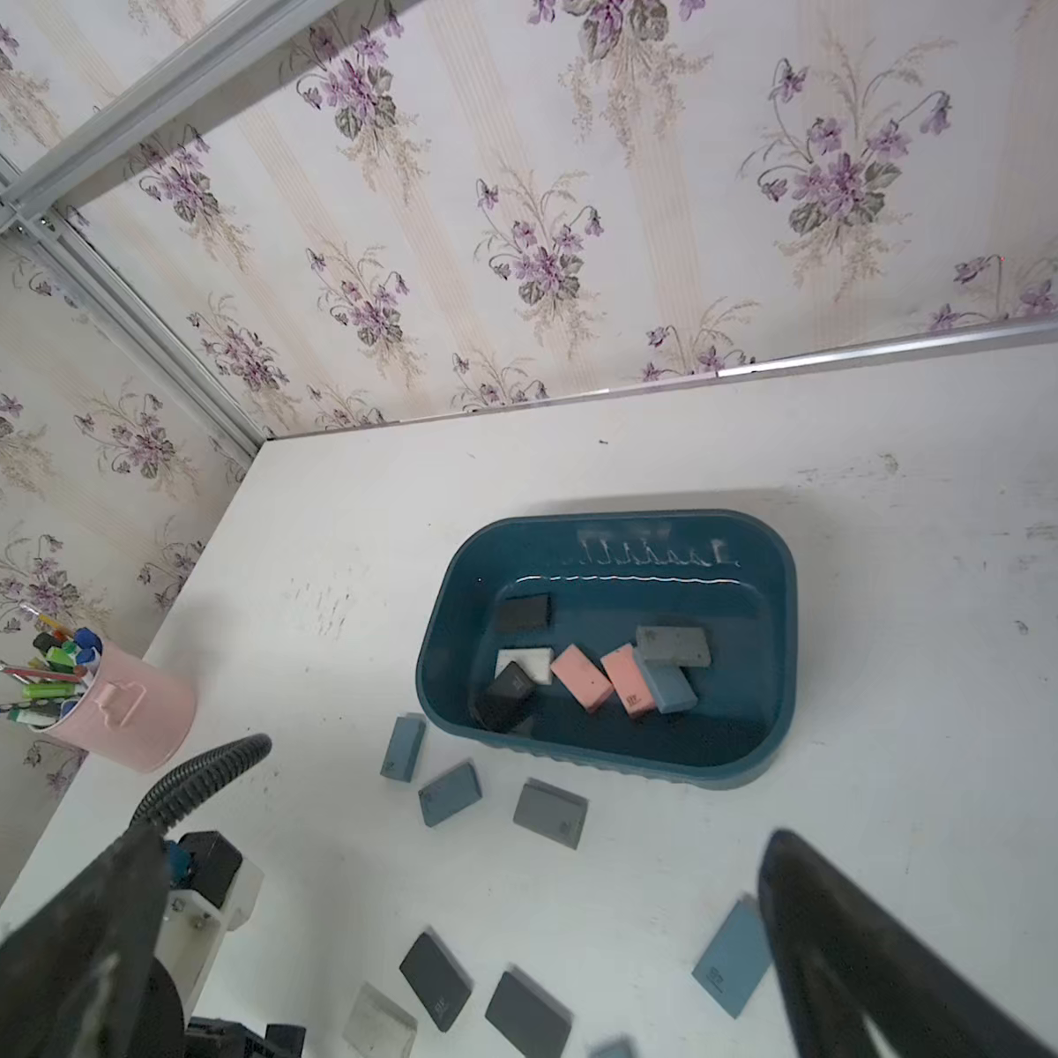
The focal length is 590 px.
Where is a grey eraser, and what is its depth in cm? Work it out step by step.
Location: (547, 809)
Endpoints: (518, 800), (583, 825)
Apparent span = √((583 − 518)² + (825 − 800)²) = 70 px
True span ≈ 4.5 cm
Distance = focal length × true span / apparent span = 590 × 4.5 / 70 = 37.9 cm
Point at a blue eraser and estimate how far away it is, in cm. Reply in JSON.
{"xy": [406, 733], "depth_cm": 48.0}
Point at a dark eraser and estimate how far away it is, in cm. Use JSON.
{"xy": [430, 972], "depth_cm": 37.4}
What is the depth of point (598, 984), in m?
0.336
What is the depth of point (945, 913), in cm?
28.8
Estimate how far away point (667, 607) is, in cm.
43.7
